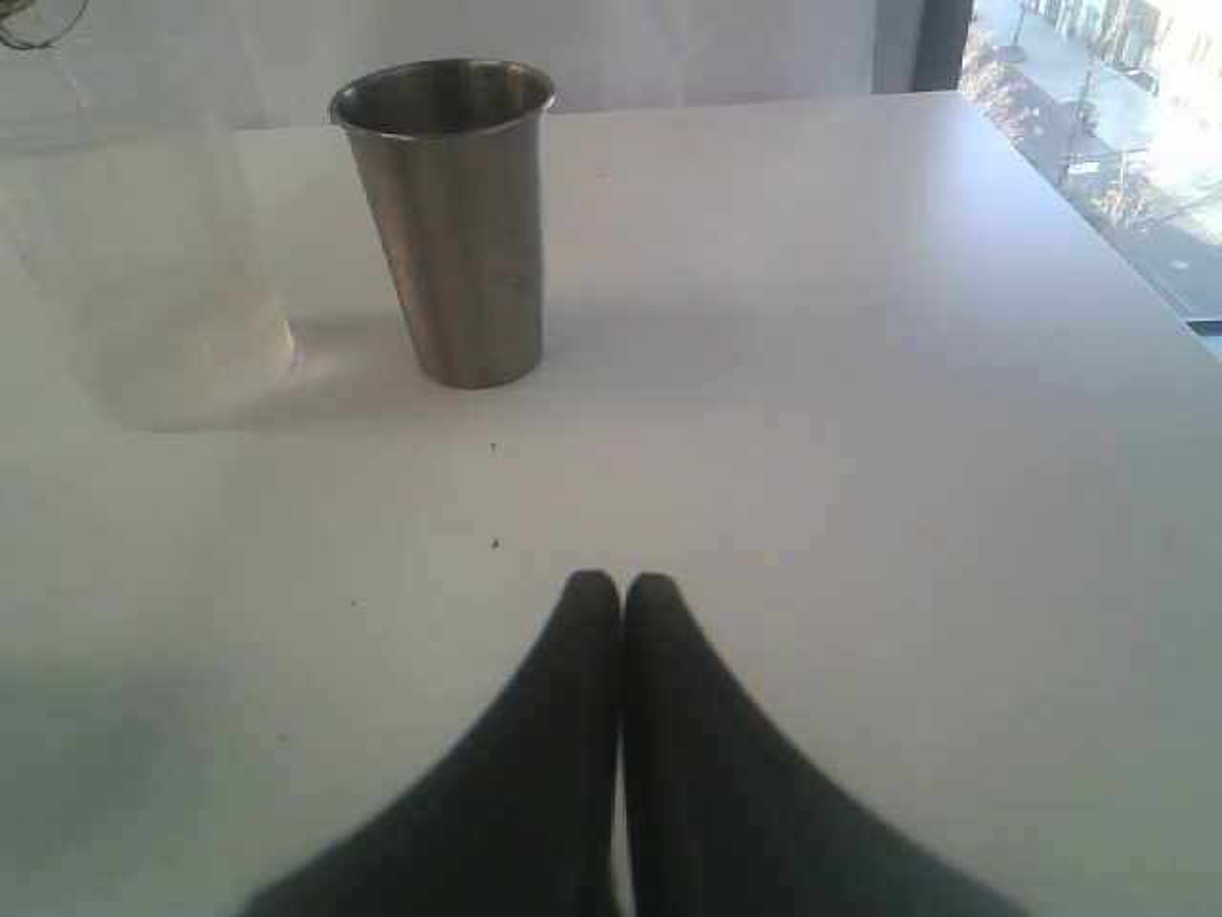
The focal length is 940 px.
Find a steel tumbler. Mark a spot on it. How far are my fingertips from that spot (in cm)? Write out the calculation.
Where the fingertips would meet: at (621, 679), depth ≈ 12.0 cm
Steel tumbler: at (449, 218), depth ≈ 36.7 cm
Forward = object depth - fingertip depth = 36.7 - 12.0 = 24.7 cm
Right of the fingertips ≈ -6.4 cm
Down from the fingertips ≈ -11.0 cm
Distance = √(forward² + right² + down²) = √(24.7² + (-6.4)² + (-11.0)²) = 27.8 cm
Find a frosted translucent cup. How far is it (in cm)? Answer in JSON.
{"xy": [144, 268], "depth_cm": 37.6}
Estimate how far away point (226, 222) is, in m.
0.395
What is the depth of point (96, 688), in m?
0.305
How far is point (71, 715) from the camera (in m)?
0.297
